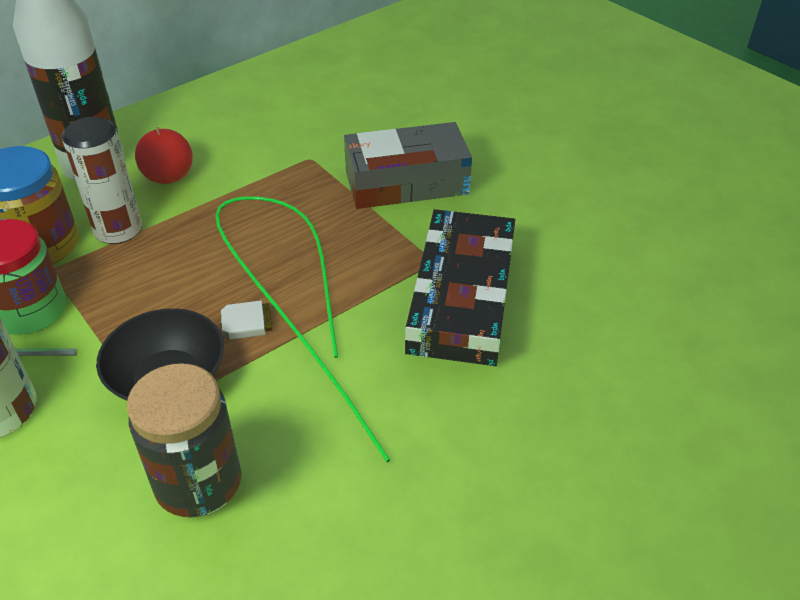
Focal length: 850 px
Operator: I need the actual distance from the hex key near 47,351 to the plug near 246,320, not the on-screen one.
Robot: approx 19.1 centimetres
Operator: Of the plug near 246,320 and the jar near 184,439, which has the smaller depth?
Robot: The jar is the nearer one.
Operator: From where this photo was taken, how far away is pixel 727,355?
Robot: Depth: 82.0 centimetres.
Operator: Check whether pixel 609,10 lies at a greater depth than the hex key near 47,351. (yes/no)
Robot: Yes.
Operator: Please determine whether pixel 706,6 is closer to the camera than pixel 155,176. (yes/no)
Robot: No.
